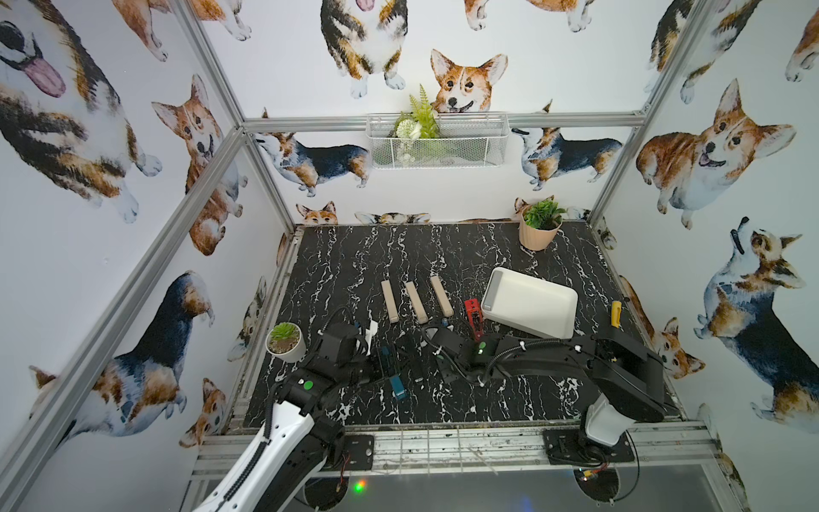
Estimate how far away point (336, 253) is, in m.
1.158
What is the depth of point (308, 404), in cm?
52.1
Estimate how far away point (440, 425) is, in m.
0.806
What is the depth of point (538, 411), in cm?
81.4
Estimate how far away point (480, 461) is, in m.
0.745
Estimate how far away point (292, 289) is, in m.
1.058
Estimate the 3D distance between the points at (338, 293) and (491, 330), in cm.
50.5
